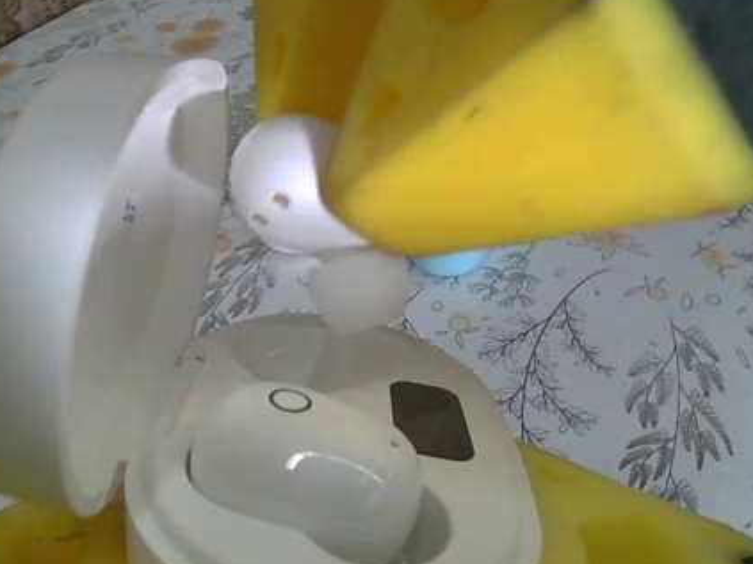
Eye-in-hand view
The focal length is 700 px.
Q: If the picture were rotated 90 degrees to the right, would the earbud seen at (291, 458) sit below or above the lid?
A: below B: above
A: A
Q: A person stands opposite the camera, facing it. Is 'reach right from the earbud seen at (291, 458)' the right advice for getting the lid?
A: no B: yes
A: B
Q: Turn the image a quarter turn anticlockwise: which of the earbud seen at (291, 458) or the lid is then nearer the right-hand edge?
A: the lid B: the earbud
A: B
